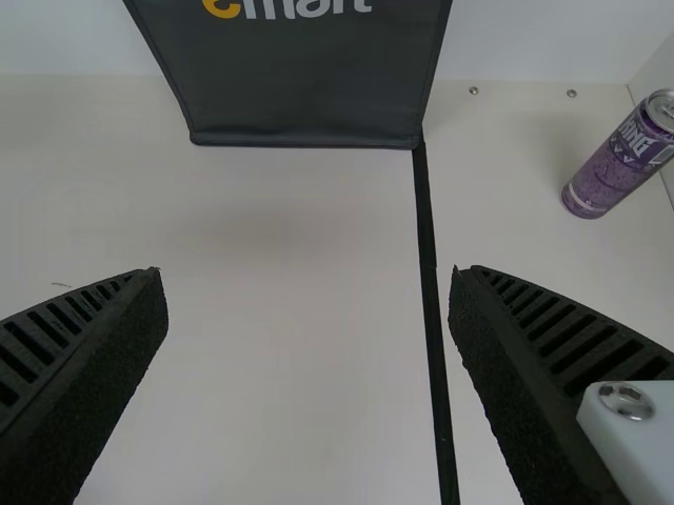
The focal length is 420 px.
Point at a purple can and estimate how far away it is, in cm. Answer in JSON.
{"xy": [621, 158], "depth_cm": 40.8}
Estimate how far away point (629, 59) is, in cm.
56.2
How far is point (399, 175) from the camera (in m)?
0.524
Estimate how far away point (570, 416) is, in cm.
6.5
